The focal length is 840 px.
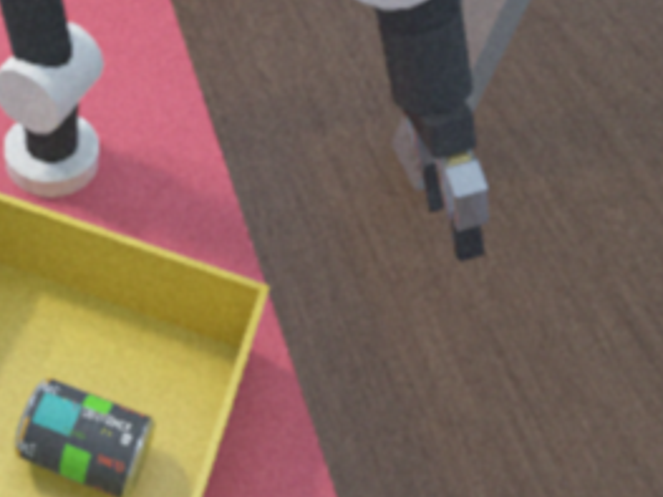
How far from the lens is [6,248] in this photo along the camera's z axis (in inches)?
33.15

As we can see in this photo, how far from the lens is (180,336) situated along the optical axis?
2.858 ft

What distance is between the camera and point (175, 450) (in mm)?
805

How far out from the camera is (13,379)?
0.800m

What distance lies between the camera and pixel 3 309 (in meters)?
0.838

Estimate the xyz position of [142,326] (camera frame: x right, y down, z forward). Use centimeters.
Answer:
(-19.5, 8.2, 86.7)

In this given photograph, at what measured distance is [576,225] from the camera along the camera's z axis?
90.37 inches

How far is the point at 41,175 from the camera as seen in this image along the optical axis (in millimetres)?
905

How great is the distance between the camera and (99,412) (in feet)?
2.396

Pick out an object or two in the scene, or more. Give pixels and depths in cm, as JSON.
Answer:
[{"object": "can", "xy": [84, 437], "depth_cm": 71.6}]
